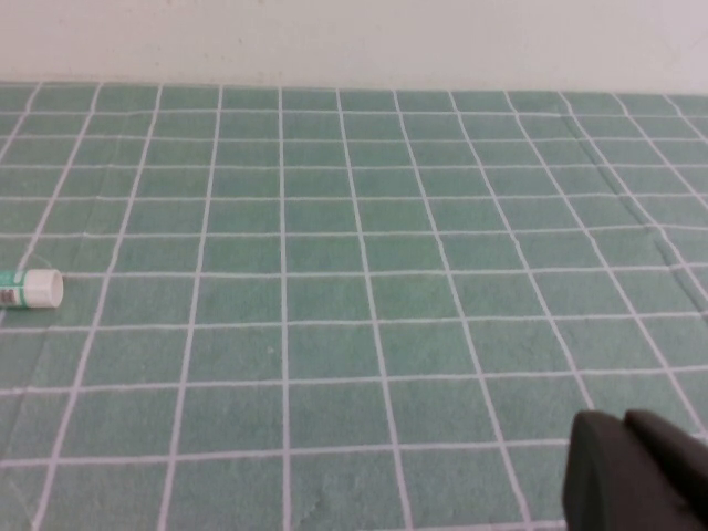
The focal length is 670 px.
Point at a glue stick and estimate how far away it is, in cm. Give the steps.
Location: (31, 290)
Edges: (32, 269), (32, 308)
Apparent size = 308 - 269 = 39 px
Physical size ≈ 1.9 cm
Depth = focal length · physical size / apparent size = 670 · 1.9 / 39 = 32.6 cm
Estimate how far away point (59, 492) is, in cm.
25.9
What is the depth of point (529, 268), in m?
0.377
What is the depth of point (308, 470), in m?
0.273
